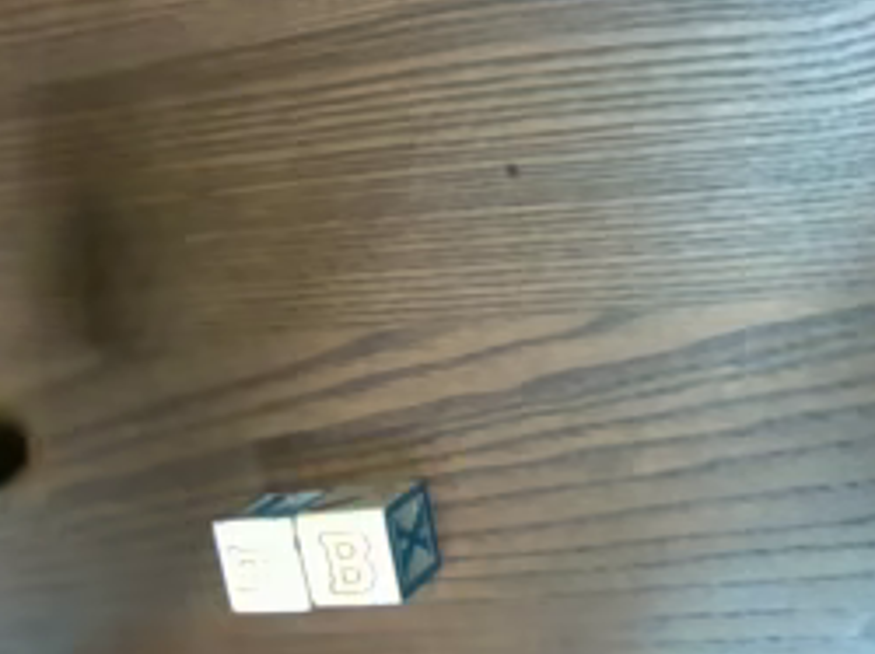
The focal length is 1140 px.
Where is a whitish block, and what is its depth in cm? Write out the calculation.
Location: (369, 522)
Opposite edges: (301, 556), (436, 537)
Size in pixels = √((436 − 301)² + (556 − 537)²) = 136 px
Real size ≈ 4.2 cm
Distance = focal length × real size ÷ size in pixels = 1140 × 4.2 ÷ 136 = 35.2 cm
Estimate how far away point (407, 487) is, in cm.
34.7
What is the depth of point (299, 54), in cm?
33.8
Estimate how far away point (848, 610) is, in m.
0.316
